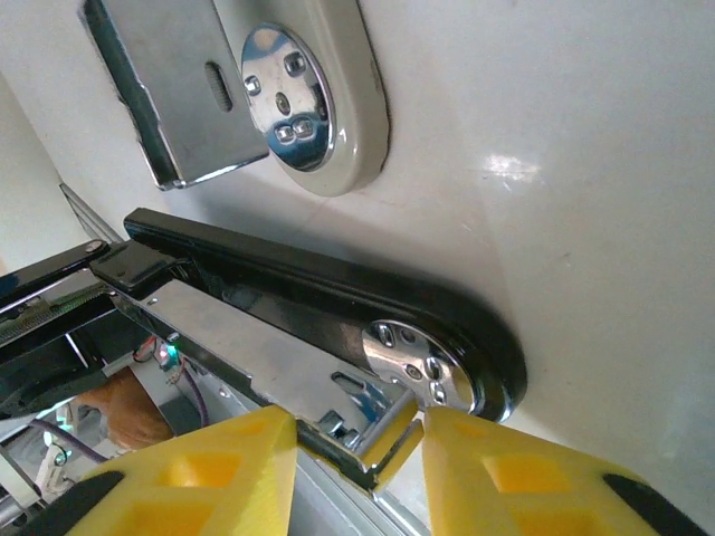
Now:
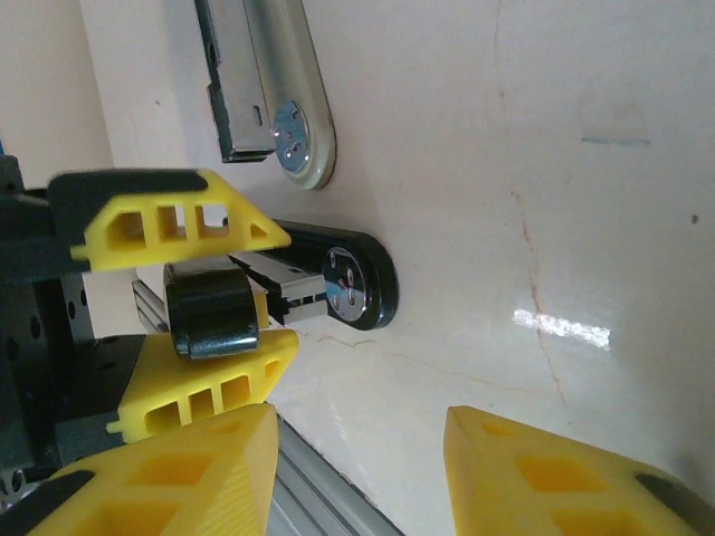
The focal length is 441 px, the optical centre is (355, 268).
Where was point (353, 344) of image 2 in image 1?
hidden
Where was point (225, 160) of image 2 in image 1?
[164, 185]
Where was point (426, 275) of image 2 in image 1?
[596, 409]
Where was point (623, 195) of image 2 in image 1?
out of view
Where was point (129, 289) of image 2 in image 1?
[57, 194]
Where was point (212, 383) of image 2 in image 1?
out of view
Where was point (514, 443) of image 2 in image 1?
on the gripper
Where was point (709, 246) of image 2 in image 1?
out of view
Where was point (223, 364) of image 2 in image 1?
out of view
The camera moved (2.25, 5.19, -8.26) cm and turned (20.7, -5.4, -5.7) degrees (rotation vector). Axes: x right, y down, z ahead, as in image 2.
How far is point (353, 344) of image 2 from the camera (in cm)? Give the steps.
Match in image 1: hidden, so can't triangulate
Depth by eye: about 18.8 cm
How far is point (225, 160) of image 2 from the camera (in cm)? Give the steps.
Match in image 1: (164, 185)
Lens distortion: small
Corrected for the turn = (164, 185) rotated by (-20.7, 5.4, 5.7) degrees = (214, 330)
Disparity in y = 330 - 160 = 170 px
Pixels from centre = 330 - 268 = 62 px
Depth = (focal length * move down - pixels from centre * move ahead) / disparity = (441 * 5.19 - 62 * (-8.26)) / 170 = (2288.79 - (-512.12)) / 170 = 2800.91 / 170 = 16.5 cm
